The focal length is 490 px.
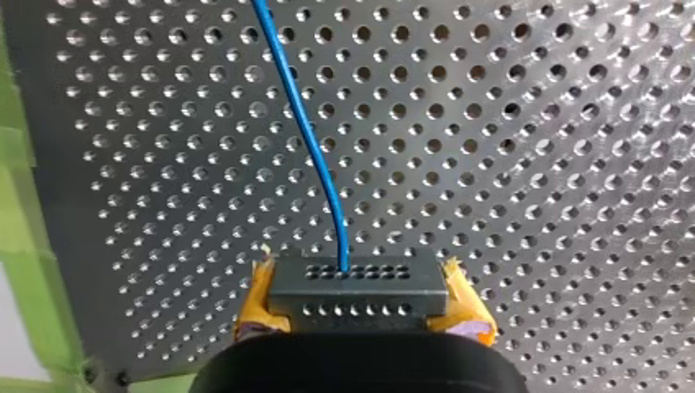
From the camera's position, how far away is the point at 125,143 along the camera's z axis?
0.302 m

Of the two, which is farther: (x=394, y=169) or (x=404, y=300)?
(x=394, y=169)

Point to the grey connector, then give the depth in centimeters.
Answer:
(358, 284), 11.6 centimeters

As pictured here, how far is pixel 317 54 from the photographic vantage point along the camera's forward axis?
26.5 centimetres

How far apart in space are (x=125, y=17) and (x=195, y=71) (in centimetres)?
4.5

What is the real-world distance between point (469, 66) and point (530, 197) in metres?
0.085

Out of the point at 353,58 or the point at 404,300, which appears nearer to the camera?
the point at 404,300

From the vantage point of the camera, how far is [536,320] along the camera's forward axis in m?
0.324

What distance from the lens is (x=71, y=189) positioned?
1.052 ft

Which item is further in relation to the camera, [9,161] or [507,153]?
[9,161]

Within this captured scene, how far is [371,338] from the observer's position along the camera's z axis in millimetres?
83

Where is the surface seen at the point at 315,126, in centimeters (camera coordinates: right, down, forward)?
(-2.0, -4.8, 28.4)

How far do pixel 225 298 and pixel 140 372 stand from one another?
109mm

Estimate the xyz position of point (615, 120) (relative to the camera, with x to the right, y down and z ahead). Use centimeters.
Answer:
(14.1, -4.8, 26.2)

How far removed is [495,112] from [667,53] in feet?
0.282

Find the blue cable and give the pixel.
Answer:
[310, 136]

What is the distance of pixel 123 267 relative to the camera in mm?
344

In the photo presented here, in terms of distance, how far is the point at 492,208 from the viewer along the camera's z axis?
0.293 metres

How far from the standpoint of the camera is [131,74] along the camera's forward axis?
0.282 metres
